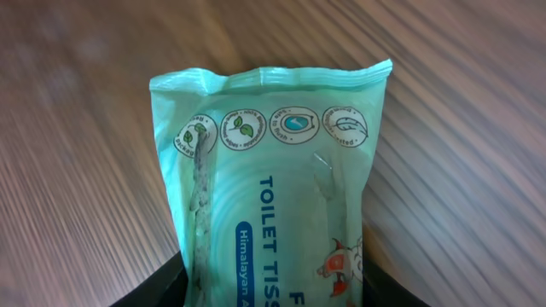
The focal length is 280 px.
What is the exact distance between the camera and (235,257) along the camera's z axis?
0.071m

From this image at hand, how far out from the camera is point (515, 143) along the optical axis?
3.64 inches

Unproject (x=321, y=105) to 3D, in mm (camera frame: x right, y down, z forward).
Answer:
(16, -15, 86)

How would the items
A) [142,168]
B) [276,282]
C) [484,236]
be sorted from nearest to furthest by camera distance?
[276,282]
[484,236]
[142,168]

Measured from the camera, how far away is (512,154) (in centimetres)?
9.3

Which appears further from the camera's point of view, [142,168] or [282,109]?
[142,168]

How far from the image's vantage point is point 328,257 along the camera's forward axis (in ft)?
0.228

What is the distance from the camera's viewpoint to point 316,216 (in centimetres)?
7.3

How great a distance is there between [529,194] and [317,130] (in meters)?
0.076

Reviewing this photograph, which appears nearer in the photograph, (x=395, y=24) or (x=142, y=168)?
(x=395, y=24)

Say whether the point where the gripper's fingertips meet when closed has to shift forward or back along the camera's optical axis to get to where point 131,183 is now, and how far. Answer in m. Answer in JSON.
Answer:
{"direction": "forward", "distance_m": 0.033}

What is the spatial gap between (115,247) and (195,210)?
0.246 ft

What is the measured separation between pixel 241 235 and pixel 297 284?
0.018m

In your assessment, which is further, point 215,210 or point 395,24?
point 395,24

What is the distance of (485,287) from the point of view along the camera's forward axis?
9.2 cm

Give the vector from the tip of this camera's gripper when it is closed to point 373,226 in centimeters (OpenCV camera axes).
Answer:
(3.8, -0.8, 0.7)

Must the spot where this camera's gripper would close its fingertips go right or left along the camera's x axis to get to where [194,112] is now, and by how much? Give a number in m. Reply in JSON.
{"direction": "left", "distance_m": 0.026}

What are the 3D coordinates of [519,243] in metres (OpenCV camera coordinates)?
(0.082, 0.030, 0.091)

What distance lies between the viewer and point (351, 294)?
6.9cm

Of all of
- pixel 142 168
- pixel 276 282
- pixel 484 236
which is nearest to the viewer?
pixel 276 282

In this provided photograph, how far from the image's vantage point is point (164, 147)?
0.298ft

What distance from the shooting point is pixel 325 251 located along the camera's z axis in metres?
0.070

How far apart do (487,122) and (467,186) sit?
0.023 m

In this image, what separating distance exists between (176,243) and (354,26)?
0.381ft

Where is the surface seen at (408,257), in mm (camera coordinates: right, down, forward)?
(49, 38, 98)

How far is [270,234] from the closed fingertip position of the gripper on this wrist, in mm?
27
